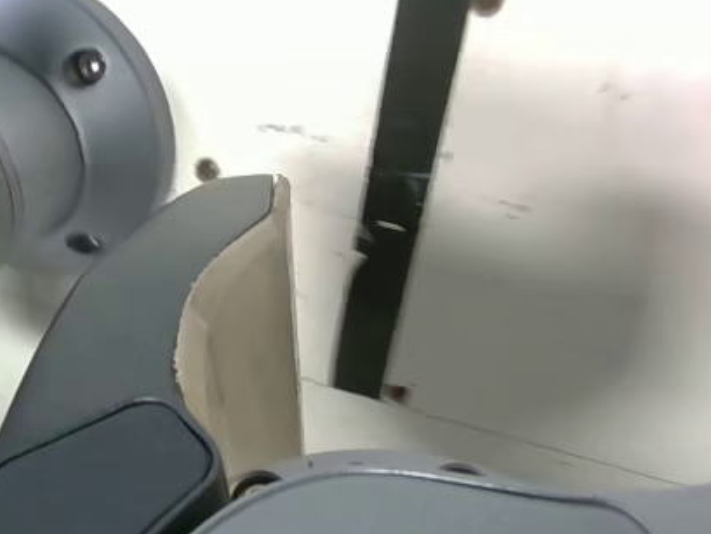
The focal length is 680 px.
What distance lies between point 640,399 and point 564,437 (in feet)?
0.095

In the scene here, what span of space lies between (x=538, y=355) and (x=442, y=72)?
0.099 m

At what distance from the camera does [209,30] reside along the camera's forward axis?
0.203m

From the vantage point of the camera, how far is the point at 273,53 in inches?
8.00

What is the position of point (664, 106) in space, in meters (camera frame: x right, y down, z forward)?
(0.084, -0.044, 0.193)

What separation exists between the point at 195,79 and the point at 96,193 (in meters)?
0.049

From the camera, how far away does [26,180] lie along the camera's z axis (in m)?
0.181

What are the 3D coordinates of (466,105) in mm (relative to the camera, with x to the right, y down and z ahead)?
(32, -47, 201)

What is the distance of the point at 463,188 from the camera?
8.37 inches

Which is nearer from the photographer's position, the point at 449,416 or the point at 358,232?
the point at 358,232

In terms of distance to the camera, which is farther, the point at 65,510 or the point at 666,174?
the point at 666,174

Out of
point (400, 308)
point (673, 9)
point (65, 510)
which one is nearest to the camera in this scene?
point (65, 510)

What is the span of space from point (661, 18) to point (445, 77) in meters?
0.057

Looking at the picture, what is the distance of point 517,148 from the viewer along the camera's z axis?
20.4cm

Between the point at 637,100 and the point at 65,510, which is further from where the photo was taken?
the point at 637,100

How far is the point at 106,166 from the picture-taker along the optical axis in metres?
0.208

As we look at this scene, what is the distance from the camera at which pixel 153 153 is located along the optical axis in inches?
8.37

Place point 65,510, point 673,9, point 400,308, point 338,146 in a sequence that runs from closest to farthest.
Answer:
point 65,510 < point 673,9 < point 338,146 < point 400,308

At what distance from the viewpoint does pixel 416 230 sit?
22.1cm

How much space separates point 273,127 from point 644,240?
0.384ft

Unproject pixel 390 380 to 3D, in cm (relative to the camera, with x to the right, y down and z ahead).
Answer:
(1.2, 4.1, 24.9)

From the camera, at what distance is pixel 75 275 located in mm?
253

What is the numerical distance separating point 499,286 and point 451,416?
56 mm
